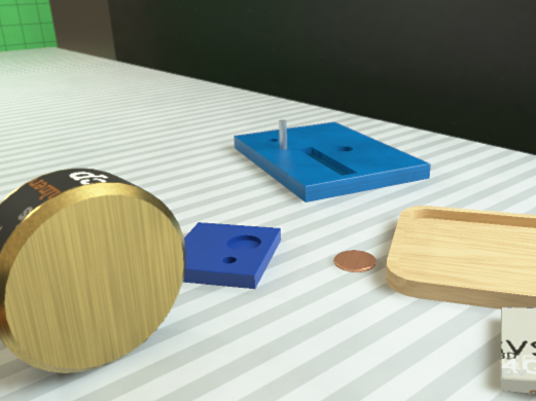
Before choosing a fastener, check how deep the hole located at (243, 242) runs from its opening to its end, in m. 0.004 m
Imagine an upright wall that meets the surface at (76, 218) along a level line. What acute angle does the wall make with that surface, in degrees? 0°
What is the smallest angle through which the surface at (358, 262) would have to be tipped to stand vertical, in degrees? 90°
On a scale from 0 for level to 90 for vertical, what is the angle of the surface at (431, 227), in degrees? 0°
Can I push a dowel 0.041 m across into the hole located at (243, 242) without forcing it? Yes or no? No
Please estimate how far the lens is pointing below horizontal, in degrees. 22°
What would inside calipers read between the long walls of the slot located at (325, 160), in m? 0.015 m
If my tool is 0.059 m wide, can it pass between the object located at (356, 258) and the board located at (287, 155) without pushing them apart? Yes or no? Yes
